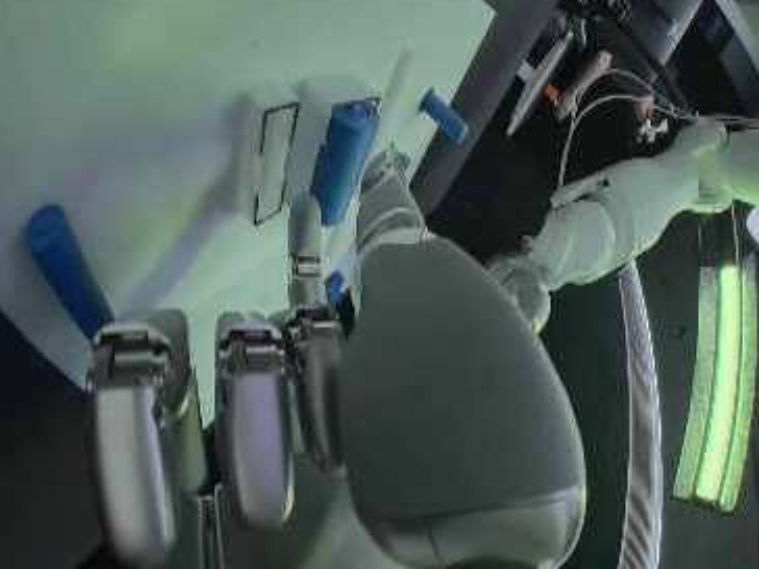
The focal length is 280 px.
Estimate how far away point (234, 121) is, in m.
0.103
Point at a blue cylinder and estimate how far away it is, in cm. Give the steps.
Location: (443, 113)
Edges: (425, 98), (464, 136)
Size in the image = sqrt((464 - 425)^2 + (136 - 98)^2) = 54 px
Actual size ≈ 4.2 cm
Depth = focal length * actual size / size in the image = 280 * 4.2 / 54 = 21.8 cm
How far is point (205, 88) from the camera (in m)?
0.084
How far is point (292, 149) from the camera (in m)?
0.125
